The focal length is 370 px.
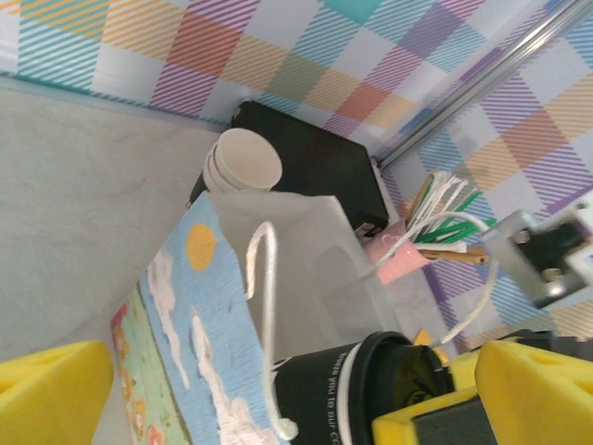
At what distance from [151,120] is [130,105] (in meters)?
0.047

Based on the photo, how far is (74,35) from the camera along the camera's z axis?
47.0 cm

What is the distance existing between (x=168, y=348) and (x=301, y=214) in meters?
0.143

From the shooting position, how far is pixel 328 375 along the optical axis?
205 millimetres

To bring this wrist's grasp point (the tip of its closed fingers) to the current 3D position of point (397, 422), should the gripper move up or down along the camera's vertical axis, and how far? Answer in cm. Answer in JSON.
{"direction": "down", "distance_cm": 5.1}

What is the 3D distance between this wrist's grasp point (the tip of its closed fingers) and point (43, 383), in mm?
54

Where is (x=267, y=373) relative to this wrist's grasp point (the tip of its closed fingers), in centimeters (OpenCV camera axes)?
(-1.3, 4.4, 9.9)

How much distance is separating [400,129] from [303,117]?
0.279 metres

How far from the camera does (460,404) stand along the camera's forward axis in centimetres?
14.0

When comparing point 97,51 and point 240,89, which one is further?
point 240,89

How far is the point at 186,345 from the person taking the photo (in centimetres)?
24.4

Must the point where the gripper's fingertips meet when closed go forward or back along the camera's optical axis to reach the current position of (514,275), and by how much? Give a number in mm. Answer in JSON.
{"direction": "forward", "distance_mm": 64}

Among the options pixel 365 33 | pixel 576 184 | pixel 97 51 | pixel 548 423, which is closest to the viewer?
pixel 548 423

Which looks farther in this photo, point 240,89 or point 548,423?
point 240,89

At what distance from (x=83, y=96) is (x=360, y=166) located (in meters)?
0.493

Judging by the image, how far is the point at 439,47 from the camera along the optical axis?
676 mm

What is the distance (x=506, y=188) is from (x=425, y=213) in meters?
0.246

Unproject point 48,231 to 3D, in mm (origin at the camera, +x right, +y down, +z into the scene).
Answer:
(-275, 9, 409)

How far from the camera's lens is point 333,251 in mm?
288

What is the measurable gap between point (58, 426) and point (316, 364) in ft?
0.542

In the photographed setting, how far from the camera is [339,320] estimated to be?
0.300 m

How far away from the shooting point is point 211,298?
21.7cm

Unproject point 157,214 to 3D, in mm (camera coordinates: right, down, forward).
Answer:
(-183, -12, 498)

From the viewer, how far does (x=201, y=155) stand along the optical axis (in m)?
0.597

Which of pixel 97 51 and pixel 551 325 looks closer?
pixel 97 51

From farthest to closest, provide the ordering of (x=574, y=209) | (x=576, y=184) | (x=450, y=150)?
(x=450, y=150) > (x=576, y=184) > (x=574, y=209)

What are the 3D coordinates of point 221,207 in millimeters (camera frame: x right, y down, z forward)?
(-48, -11, 252)
